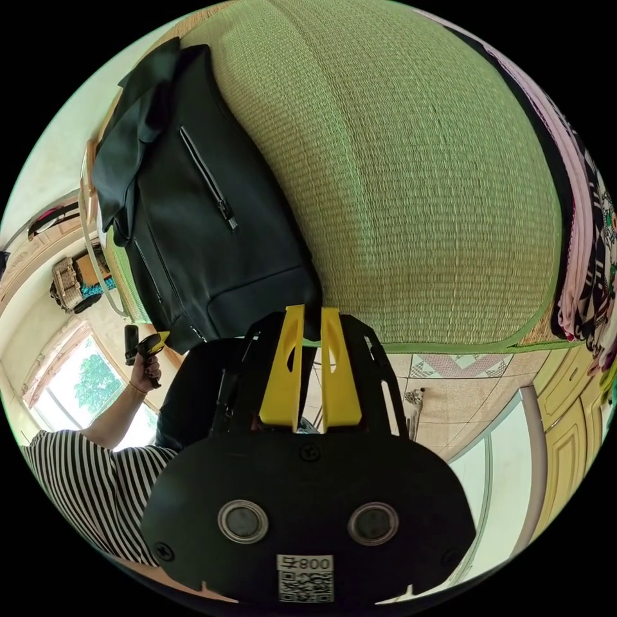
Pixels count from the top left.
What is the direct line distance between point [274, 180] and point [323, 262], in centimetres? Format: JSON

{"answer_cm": 13.1}

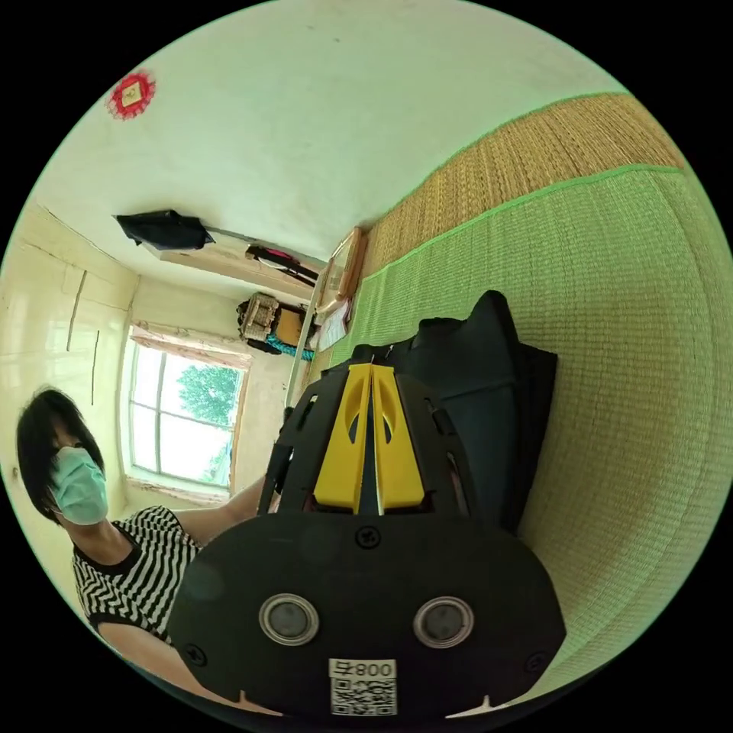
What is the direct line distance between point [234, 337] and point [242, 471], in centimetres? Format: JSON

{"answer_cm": 271.9}

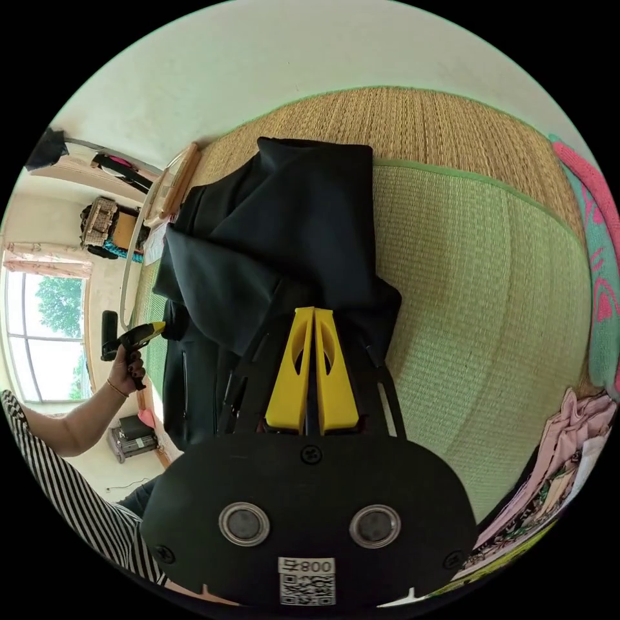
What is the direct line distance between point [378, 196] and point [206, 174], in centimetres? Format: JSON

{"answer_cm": 74.2}

